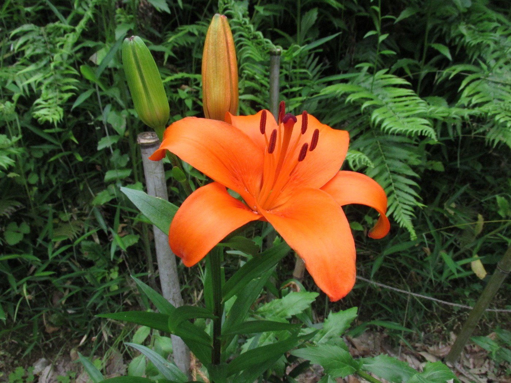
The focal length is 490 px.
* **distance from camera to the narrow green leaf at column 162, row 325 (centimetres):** 33.0
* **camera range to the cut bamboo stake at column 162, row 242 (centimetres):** 46.9
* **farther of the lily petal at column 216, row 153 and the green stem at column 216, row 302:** green stem
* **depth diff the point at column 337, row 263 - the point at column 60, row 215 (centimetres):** -37.1
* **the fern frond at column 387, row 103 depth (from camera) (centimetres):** 55.8
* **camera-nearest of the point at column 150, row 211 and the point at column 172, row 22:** point at column 150, row 211
